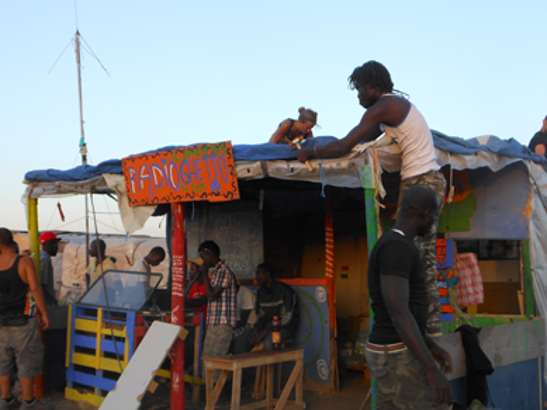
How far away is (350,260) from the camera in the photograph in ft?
32.6

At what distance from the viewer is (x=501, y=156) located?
5.94 metres

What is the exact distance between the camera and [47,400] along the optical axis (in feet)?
24.5

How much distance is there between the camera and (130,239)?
25981mm

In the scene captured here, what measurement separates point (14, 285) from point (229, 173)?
308 cm

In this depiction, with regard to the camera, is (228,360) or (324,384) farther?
(324,384)

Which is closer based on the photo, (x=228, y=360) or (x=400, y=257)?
(x=400, y=257)

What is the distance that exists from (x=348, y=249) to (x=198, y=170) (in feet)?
15.7

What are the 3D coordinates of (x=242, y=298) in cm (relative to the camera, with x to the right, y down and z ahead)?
(-40, 122, 761)

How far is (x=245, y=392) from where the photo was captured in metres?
7.83

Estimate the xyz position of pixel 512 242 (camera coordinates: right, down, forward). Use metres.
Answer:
(3.22, 0.50, 7.70)

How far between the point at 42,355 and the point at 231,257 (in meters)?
2.97

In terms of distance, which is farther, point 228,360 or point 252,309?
point 252,309

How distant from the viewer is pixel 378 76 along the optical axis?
4.56 metres

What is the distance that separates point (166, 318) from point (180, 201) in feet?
4.70

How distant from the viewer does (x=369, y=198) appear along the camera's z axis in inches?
192

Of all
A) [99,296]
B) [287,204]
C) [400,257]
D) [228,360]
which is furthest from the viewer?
[287,204]

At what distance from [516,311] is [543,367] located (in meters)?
1.96

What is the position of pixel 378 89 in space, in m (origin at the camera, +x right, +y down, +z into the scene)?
(0.82, -0.89, 4.58)

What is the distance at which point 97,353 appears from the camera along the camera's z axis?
712cm

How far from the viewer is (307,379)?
798 cm

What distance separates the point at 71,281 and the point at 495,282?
17206 mm

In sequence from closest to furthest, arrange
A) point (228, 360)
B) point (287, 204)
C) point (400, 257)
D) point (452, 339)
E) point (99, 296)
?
point (400, 257)
point (452, 339)
point (228, 360)
point (99, 296)
point (287, 204)
